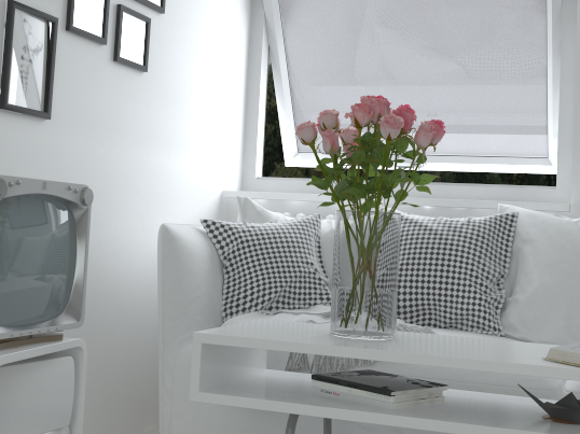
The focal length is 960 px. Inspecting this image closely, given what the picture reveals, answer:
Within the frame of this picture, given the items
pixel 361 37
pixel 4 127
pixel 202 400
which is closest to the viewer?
pixel 202 400

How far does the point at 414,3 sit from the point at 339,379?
7.39ft

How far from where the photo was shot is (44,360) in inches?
87.2

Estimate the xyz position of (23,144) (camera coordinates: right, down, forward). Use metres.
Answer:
(-0.77, -0.21, 2.72)

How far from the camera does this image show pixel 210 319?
3192 millimetres

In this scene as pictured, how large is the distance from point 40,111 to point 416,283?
1.40m

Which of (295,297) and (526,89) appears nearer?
(295,297)

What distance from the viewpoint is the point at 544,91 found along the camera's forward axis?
13.4 ft

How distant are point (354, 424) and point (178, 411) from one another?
0.57 metres

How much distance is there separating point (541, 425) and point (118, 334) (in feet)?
5.46

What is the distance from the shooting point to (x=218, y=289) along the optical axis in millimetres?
3255

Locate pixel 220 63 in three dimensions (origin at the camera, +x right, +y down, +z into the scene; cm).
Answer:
(-29, -65, 401)

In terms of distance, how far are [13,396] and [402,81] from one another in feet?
8.64

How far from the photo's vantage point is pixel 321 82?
14.4 ft

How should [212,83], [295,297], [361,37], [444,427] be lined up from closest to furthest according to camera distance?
[444,427] → [295,297] → [212,83] → [361,37]

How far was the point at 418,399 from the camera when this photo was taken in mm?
2245

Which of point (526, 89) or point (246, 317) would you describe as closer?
point (246, 317)

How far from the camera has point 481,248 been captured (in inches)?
131

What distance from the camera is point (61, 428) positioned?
2.30 meters

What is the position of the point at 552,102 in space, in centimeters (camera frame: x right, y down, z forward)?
(112, -49, 408)

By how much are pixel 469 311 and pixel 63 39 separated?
159cm

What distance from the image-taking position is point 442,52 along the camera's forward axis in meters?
4.15

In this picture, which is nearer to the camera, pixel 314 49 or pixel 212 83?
pixel 212 83
